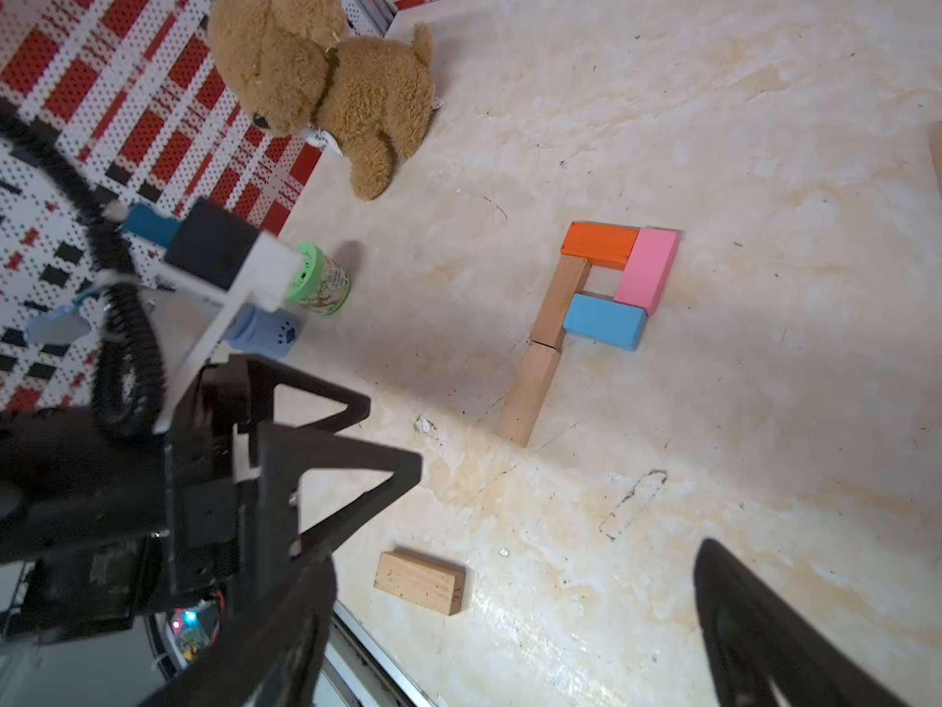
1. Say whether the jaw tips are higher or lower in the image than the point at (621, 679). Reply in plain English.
The jaw tips are higher in the image.
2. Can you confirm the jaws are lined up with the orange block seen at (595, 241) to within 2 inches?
Nope.
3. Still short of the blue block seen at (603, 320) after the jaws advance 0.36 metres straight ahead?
Nope.
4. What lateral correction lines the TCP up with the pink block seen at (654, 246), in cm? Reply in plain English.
The arm's lateral step to align the jaws with the pink block seen at (654, 246) is 11.0 centimetres right.
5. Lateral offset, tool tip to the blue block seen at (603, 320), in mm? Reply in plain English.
To line the gripper up with the blue block seen at (603, 320), it needs to move 72 millimetres right.
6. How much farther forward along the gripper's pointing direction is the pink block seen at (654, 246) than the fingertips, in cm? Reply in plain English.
Projected onto the approach axis, the distance from the fingertips to the pink block seen at (654, 246) comes to 24.1 centimetres.
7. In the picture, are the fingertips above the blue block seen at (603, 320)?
Nope.
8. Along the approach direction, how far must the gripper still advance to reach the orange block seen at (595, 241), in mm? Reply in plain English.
The gripper's remaining advance to be level with the orange block seen at (595, 241) is 268 millimetres.
